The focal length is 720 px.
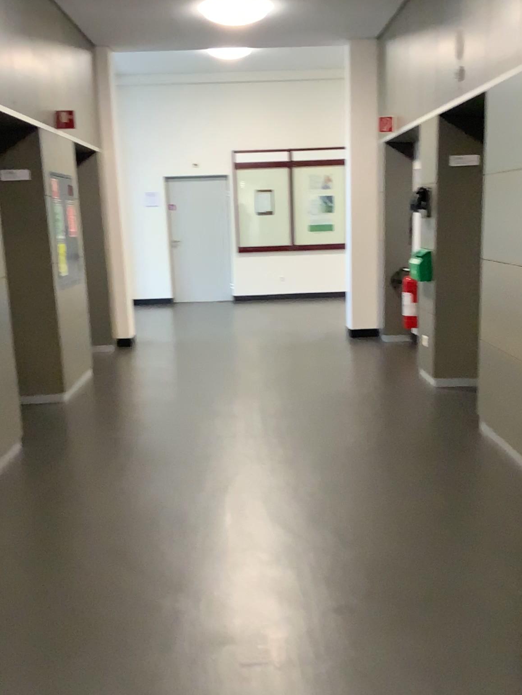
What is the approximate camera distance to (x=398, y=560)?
2.94 meters

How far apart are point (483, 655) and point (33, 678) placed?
56.5 inches

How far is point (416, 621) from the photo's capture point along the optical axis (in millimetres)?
2506

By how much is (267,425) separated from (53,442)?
1.39 m

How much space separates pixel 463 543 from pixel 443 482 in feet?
2.32

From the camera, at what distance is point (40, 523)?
3.42 meters

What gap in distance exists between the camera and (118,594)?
275 cm

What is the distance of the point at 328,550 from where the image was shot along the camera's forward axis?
3.05 m

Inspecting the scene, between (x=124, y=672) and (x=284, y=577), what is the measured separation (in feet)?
2.55

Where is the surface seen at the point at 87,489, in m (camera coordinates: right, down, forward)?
(-0.92, 0.75, 3.83)

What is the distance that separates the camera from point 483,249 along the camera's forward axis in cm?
441

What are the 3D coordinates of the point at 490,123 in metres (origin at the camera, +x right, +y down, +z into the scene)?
(1.31, -1.28, 4.13)

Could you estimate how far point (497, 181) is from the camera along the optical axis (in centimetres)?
416

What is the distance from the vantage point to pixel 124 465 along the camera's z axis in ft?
13.7

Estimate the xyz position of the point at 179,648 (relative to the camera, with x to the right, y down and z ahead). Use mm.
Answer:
(-273, 1003, 2395)

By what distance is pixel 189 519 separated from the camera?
11.2ft
